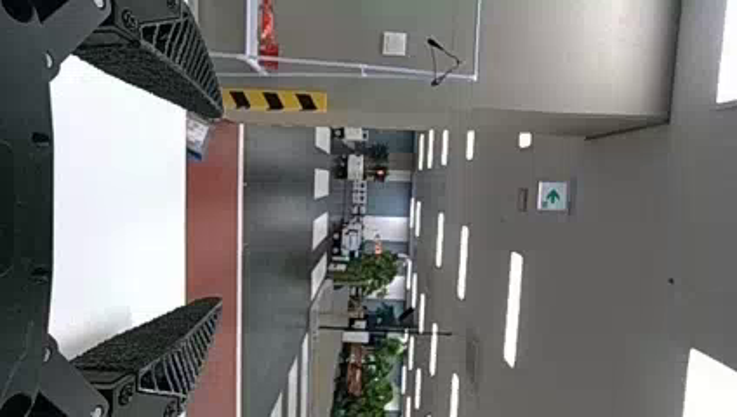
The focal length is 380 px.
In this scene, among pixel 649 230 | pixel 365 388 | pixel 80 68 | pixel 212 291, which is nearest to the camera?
pixel 80 68

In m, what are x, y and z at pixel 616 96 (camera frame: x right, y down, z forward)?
(1.355, -0.606, 2.042)

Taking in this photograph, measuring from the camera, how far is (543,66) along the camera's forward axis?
6.711 ft

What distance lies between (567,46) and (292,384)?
535.5cm

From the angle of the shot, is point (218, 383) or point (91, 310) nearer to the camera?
point (91, 310)

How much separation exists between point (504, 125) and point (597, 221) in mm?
996

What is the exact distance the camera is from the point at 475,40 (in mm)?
2036

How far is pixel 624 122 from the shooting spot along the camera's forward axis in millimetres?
2186

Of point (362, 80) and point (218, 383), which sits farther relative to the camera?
point (218, 383)

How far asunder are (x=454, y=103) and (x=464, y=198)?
4840 millimetres

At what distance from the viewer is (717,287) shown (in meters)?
1.732

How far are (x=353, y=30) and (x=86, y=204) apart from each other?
1.958 metres

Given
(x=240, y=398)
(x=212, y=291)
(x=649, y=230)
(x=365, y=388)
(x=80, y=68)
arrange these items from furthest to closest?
(x=365, y=388), (x=240, y=398), (x=212, y=291), (x=649, y=230), (x=80, y=68)

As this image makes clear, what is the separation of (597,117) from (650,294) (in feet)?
3.494

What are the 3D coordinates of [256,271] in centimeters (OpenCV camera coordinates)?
(-112.8, 65.4, 377.8)

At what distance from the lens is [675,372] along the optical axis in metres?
1.957

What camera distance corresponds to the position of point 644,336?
2194 millimetres

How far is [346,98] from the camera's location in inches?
82.76

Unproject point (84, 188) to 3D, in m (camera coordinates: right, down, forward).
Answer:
(-0.287, -0.019, 0.376)

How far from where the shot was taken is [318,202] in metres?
7.249

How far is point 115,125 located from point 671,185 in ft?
8.196

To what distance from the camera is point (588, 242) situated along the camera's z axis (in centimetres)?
280.4

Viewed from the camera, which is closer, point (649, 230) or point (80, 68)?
point (80, 68)
